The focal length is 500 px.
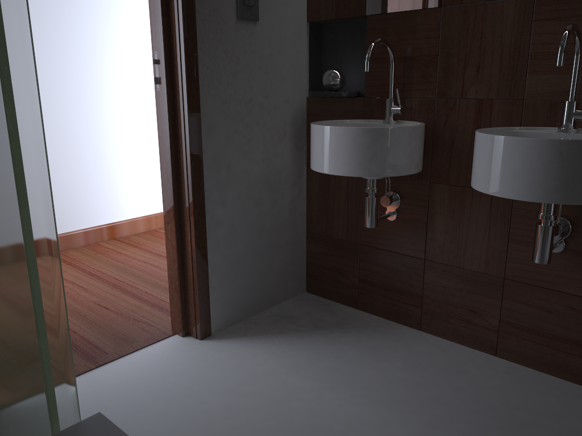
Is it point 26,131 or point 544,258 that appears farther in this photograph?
point 544,258

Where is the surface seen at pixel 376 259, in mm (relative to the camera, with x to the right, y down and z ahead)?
(373, 180, 2197)

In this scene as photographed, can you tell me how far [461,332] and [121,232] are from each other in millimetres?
2368

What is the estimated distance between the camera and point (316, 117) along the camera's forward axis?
7.46ft

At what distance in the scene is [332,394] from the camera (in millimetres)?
1684

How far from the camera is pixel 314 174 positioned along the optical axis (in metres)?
2.34

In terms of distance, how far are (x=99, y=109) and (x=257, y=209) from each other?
5.37 feet

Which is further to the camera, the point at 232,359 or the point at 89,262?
the point at 89,262

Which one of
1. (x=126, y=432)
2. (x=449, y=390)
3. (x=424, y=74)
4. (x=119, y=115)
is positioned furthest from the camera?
(x=119, y=115)

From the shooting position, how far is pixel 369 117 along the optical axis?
6.84ft

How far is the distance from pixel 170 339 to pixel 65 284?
35.3 inches

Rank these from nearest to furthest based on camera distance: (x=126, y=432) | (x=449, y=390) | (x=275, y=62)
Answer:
(x=126, y=432) → (x=449, y=390) → (x=275, y=62)

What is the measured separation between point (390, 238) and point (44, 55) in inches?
88.8

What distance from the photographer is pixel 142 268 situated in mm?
2853

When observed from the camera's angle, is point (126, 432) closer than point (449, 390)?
Yes

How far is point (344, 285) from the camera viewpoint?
2.35 meters

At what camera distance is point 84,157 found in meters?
3.19

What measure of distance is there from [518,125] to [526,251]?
0.44 metres

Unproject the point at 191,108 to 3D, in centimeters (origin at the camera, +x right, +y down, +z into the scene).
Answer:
(-36, -40, 183)

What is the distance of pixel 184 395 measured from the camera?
168cm

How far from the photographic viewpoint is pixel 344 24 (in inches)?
87.2

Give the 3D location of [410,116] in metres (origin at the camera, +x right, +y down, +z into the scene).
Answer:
(0.46, -0.40, 1.96)

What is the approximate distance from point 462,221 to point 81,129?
2.39 meters
